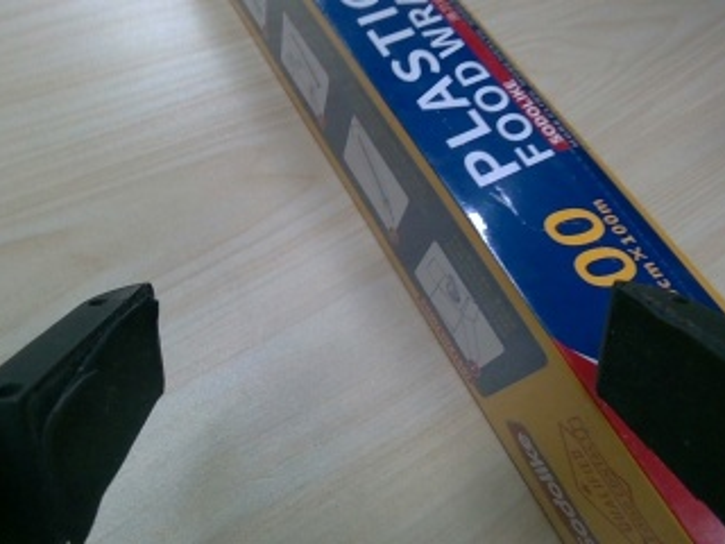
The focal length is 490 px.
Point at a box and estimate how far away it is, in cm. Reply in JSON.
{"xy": [513, 230], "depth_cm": 12.3}
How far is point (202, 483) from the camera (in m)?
0.137
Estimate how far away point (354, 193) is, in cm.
18.2
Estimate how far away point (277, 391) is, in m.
0.152
